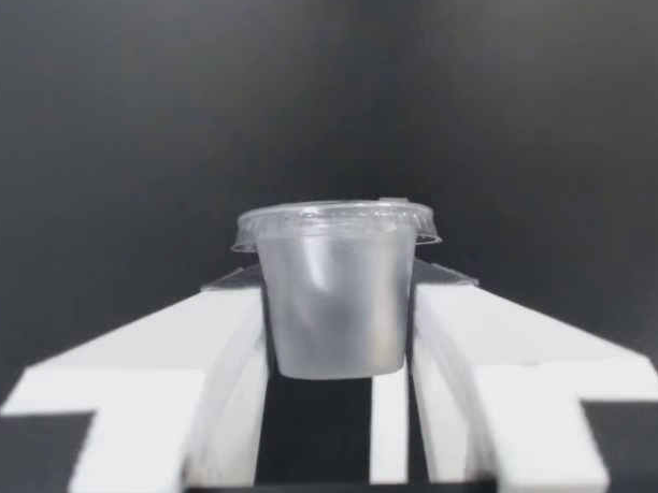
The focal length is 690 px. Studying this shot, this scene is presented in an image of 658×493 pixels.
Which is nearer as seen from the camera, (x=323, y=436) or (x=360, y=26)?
(x=323, y=436)

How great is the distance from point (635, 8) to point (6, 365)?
0.224 metres

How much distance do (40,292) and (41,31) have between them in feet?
0.310

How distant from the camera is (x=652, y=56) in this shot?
0.220m

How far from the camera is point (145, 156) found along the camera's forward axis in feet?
0.690

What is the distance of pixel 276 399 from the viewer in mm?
178

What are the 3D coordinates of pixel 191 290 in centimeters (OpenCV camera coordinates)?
(-3.8, 1.2, 19.1)

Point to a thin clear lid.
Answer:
(337, 216)

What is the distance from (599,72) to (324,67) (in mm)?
89

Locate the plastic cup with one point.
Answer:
[334, 299]

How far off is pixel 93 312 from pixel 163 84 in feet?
0.255

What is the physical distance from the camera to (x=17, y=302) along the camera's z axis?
7.55 inches

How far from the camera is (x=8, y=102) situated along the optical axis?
0.220 m

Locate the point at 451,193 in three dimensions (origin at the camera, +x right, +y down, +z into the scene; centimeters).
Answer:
(3.6, -1.6, 20.2)

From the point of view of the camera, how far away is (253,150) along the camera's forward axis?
210 mm

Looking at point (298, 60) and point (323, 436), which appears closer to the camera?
point (323, 436)

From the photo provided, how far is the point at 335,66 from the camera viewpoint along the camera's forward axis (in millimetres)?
222

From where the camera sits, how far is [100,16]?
0.233 meters
